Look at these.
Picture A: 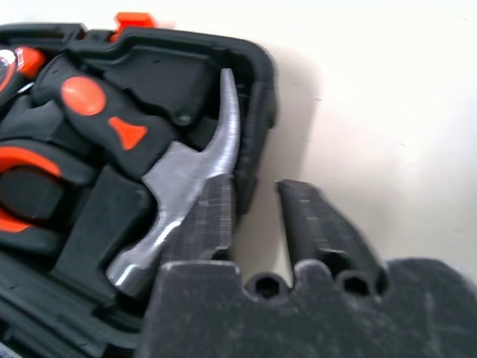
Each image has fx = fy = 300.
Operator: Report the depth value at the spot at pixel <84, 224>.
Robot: 5.3 inches
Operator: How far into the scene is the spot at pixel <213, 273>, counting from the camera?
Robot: 2.3 inches
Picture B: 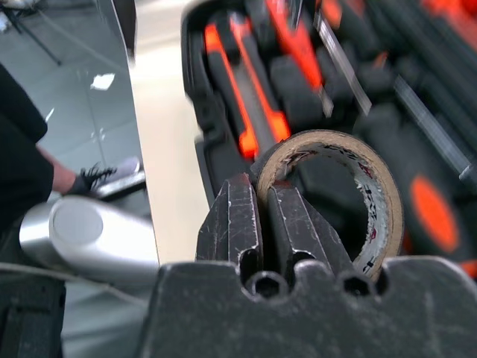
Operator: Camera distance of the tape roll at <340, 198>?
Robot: 5.5 inches
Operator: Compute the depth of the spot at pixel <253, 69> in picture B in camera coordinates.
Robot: 7.8 inches
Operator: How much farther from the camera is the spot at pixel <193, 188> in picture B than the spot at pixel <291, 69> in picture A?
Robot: 1.7 inches
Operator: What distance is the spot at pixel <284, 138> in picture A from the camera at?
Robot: 5.2 inches
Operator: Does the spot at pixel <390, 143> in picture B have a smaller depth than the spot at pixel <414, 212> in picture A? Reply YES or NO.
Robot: NO
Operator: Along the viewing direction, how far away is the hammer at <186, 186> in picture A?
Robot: 4.9 inches
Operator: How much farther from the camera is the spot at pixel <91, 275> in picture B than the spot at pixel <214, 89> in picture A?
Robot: 8.3 inches
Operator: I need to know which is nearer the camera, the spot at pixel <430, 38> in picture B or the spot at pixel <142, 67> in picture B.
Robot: the spot at pixel <430, 38> in picture B
